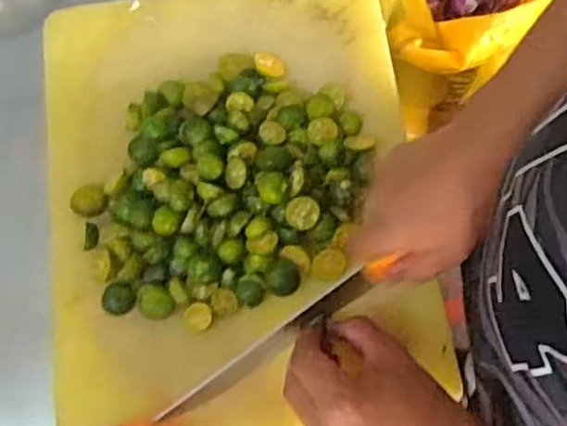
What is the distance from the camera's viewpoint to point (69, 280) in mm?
606

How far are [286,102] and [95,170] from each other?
0.168 meters

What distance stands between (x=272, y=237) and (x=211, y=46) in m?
0.185

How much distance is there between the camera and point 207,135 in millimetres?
602

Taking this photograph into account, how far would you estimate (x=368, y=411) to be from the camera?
467 mm

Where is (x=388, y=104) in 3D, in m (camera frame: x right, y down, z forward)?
(0.094, -0.096, 0.621)

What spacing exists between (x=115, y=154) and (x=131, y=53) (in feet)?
0.301

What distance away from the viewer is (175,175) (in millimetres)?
599

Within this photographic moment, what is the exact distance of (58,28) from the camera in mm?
647

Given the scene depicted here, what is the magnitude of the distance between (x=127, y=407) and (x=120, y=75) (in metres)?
0.275

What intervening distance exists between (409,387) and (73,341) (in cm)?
26.9

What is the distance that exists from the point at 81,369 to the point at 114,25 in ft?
0.952

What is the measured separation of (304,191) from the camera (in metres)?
0.579

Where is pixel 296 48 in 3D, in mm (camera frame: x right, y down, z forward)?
(13, -148, 639)

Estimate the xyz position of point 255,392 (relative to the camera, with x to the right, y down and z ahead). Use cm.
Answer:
(-1.8, 13.4, 56.6)

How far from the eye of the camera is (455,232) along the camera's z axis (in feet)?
1.592

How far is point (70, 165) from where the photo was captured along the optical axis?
0.632 m

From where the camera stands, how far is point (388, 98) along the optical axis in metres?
0.621
